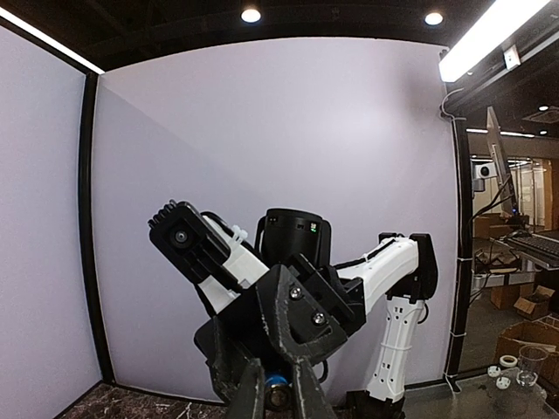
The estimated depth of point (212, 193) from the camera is 28 in.
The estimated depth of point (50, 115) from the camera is 24 in.
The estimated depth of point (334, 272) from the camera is 12 in.
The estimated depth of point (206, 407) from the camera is 25 in.
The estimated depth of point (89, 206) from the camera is 30 in.
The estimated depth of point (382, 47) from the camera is 26 in.
